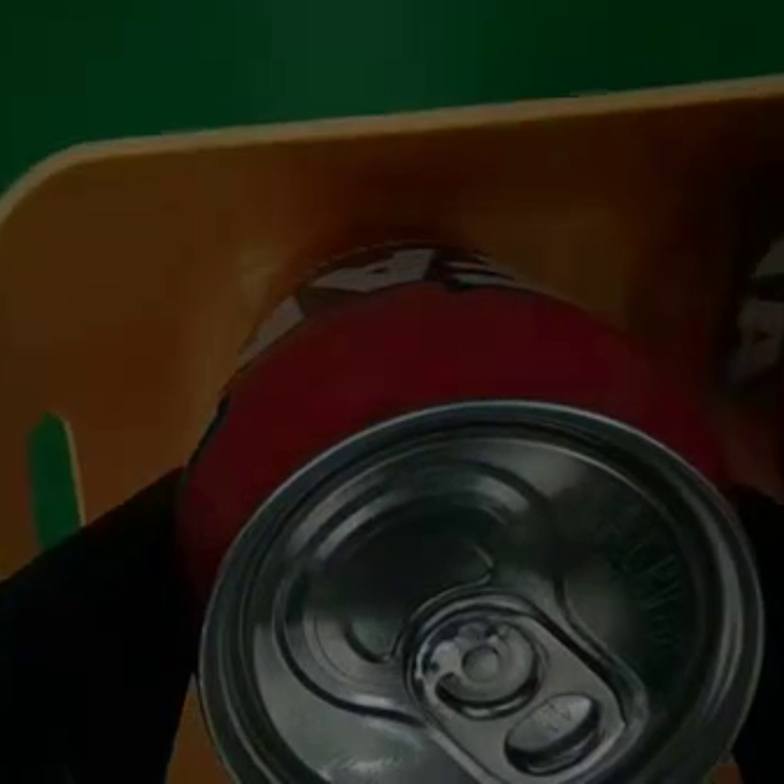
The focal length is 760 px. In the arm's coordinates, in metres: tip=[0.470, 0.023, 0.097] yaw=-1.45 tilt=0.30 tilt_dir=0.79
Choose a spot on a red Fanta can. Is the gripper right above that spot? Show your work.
Red Fanta can: at (475, 624)
Going straight down, the gripper lands at: (425, 497)
Offset right in the image ≈ 0.008 m
Offset up in the image ≈ -0.002 m
Image right, in the arm's axes = (cos(yaw), sin(yaw)) = (cos(-1.45), sin(-1.45)) = (0.121, -0.993)
Image up, in the arm's axes = (-sin(yaw), cos(yaw)) = (0.993, 0.121)
Move = offset right × image right + offset up × image up = 0.008 × (0.121, -0.993) + (-0.002) × (0.993, 0.121) = (-0.001, -0.008) m
Goal = tip + move = (0.470, 0.023) + (-0.001, -0.008) = (0.469, 0.015) m
Length of the move = √((-0.001)² + (-0.008)²) = 0.008 m
Lined up (within 0.02 m)? 0.008 < 0.02, so yes
